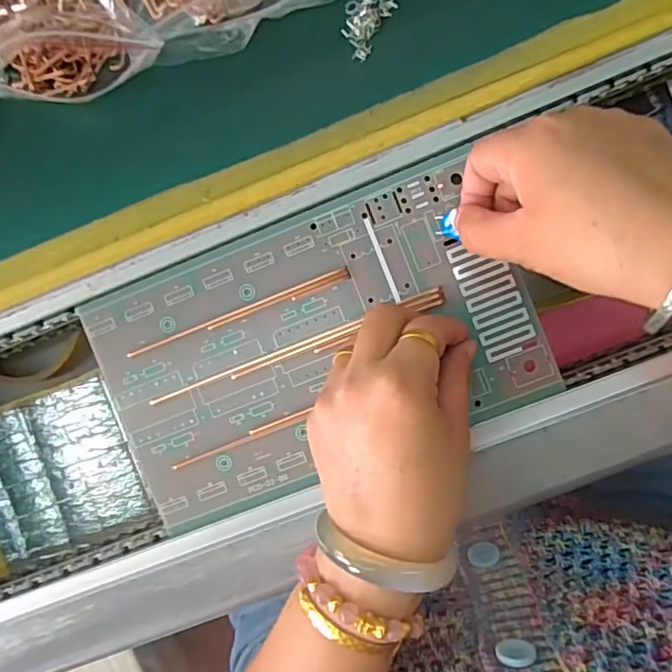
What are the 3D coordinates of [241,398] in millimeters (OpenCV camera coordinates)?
(-50, 33, 308)

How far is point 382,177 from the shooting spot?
29.9 cm

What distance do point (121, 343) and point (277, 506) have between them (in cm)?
12.1

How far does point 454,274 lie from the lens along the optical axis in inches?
11.72

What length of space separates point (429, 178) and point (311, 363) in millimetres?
113

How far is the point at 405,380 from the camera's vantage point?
231mm

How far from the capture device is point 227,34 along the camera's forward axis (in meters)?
0.29

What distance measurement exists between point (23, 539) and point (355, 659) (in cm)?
30.0

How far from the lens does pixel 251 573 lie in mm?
308

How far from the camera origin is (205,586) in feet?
1.01

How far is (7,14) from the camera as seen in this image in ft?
0.92

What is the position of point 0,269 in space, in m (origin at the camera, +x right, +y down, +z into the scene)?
(-0.173, -0.034, 0.298)

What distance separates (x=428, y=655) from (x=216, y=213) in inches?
9.38

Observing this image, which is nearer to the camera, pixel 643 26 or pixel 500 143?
pixel 500 143

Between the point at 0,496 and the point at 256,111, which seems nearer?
the point at 256,111

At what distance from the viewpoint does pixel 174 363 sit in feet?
1.02

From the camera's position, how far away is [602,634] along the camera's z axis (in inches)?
9.76

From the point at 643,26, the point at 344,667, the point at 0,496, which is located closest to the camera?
the point at 344,667

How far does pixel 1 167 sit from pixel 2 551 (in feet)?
0.92

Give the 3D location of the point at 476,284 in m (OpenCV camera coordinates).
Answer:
(0.072, -0.027, 0.298)

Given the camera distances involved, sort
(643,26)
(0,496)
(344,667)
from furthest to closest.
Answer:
(0,496) → (643,26) → (344,667)

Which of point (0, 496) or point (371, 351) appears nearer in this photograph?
point (371, 351)

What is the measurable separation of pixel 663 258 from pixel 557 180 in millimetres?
48
